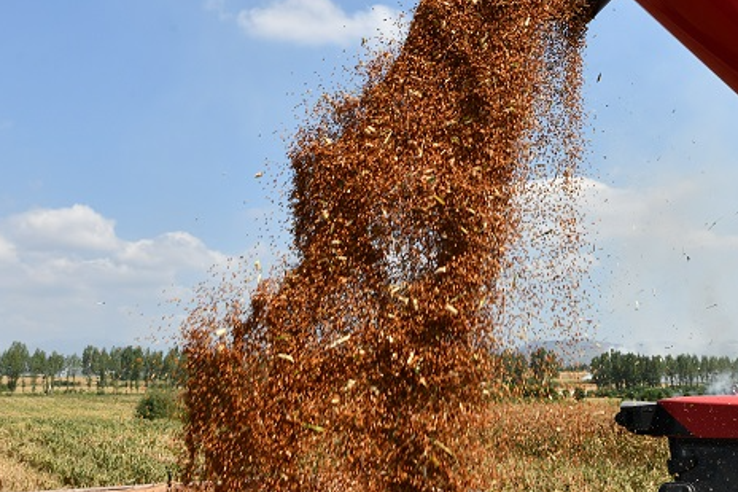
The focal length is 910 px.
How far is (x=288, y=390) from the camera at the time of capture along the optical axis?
139 inches

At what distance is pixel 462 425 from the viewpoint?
3.43m

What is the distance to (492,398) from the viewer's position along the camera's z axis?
3565 mm

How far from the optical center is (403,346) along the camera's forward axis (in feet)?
11.3

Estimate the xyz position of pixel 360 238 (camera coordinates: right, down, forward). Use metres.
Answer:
(-0.03, -0.03, 3.66)

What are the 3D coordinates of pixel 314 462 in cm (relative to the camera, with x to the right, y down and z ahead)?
(-20, 82, 347)

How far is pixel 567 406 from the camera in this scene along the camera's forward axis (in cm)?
424

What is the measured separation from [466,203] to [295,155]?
2.90 feet

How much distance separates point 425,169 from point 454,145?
157 millimetres

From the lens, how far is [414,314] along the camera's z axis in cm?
347

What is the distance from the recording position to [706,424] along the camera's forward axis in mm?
4609

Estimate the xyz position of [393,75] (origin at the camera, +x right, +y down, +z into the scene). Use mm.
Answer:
(107, -712, 3796)

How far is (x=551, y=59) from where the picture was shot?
3.62m

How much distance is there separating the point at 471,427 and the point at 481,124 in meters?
1.18

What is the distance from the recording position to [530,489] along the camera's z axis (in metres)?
4.84

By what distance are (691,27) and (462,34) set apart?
2.92ft

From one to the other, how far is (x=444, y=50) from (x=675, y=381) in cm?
4888

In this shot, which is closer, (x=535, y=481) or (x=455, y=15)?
(x=455, y=15)

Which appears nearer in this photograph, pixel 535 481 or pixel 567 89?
pixel 567 89

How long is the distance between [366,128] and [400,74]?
27cm

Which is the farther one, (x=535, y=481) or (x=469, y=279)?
(x=535, y=481)
